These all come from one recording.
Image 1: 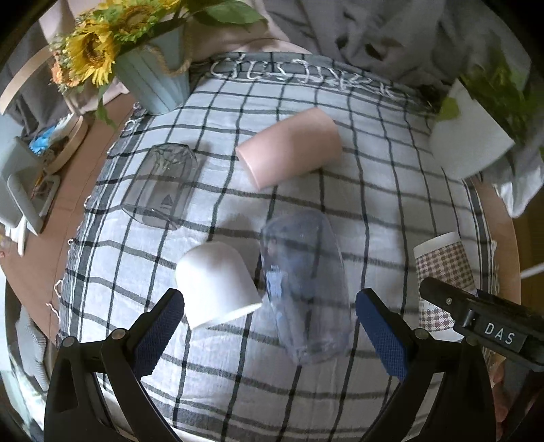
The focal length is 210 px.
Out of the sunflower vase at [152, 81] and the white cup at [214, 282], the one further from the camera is the sunflower vase.
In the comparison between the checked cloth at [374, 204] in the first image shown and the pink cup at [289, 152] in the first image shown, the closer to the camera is the pink cup.
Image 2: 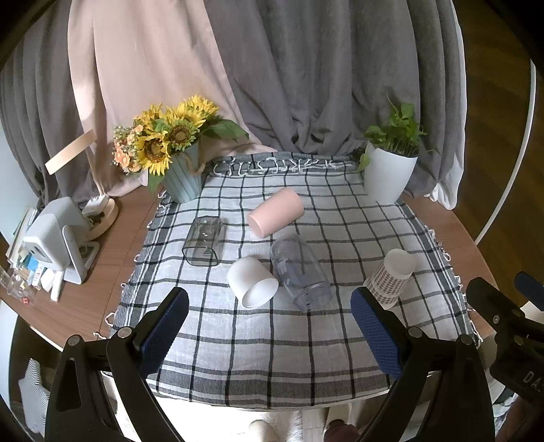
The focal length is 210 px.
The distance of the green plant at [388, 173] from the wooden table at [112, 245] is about 745 mm.
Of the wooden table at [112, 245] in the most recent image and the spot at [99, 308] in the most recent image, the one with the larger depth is the wooden table at [112, 245] in the most recent image.
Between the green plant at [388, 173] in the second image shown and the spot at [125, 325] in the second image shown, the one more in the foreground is the spot at [125, 325] in the second image shown.
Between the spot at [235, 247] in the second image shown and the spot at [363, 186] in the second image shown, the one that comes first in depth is the spot at [235, 247] in the second image shown.
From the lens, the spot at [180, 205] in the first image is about 244 mm away.
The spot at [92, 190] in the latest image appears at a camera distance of 580 mm.
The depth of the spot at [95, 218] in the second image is 479 mm.
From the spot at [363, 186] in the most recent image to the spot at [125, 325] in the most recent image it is 689 mm.
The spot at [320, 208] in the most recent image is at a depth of 504 mm.
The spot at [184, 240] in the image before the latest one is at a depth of 230 mm.
